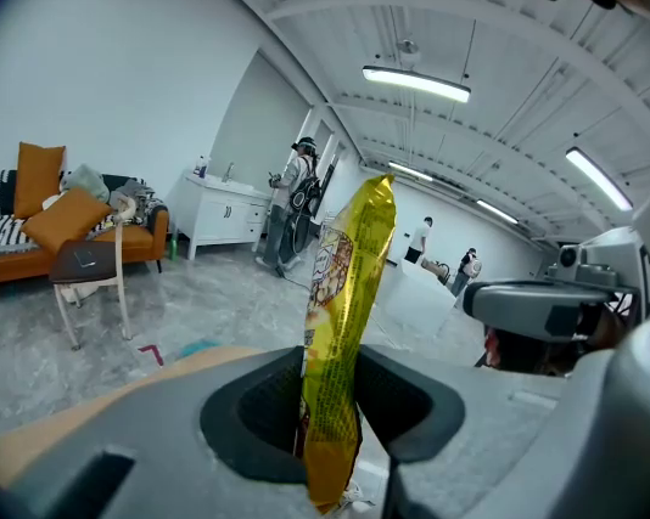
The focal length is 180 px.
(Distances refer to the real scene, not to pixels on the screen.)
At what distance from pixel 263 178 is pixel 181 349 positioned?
8.423ft

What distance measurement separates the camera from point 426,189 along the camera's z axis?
15.184 ft

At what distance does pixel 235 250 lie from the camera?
2.241 meters

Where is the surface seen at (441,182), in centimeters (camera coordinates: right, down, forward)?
(304.2, -200.0, 410.8)

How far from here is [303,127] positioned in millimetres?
2831

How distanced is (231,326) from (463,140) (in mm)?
3989

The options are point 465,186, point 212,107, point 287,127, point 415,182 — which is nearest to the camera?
point 212,107

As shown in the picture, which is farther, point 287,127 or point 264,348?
point 287,127

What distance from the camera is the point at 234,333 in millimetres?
1097

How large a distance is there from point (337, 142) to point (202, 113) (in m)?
3.246

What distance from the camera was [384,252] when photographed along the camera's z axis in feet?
0.338

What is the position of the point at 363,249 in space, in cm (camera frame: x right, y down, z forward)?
(2.1, -0.5, 10.0)

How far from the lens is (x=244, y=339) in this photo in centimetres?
108.8

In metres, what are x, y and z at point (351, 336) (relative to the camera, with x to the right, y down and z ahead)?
(0.013, 0.039, 0.090)

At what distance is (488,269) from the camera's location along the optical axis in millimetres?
4329

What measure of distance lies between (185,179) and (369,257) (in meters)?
2.190

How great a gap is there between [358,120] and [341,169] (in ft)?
4.893

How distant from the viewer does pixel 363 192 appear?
0.112 m

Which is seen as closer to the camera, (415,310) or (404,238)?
(415,310)

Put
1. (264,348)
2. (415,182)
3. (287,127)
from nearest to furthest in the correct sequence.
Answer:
(264,348) < (287,127) < (415,182)

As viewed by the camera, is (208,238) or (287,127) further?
(287,127)

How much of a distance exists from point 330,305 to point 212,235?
2049 mm

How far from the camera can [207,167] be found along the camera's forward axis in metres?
1.618
